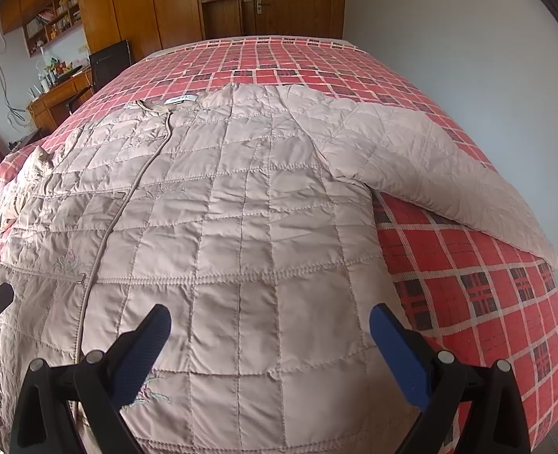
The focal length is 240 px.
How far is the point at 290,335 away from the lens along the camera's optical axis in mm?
132

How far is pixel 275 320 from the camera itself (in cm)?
13.8

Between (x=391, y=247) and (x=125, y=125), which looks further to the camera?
(x=125, y=125)

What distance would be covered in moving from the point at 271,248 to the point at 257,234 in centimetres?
1.7

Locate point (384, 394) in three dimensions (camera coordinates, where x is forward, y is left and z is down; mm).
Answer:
(104, -62, 95)

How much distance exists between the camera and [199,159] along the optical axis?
24.8cm

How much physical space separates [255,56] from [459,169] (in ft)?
2.002

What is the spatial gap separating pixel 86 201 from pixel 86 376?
9.59 inches

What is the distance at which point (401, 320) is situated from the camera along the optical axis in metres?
0.134

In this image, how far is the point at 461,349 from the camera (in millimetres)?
135

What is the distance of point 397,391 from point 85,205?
32.7 centimetres

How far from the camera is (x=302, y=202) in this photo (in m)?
0.200

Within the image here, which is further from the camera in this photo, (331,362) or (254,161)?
(254,161)

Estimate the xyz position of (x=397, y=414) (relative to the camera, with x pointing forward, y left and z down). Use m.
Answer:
(0.096, -0.071, 0.108)

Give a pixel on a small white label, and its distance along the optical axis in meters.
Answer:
(178, 98), 0.359 meters

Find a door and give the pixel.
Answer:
(257, 4)

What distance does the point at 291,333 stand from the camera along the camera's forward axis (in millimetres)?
133

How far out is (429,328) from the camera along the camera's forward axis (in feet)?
0.489

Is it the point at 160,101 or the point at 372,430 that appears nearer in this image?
the point at 372,430
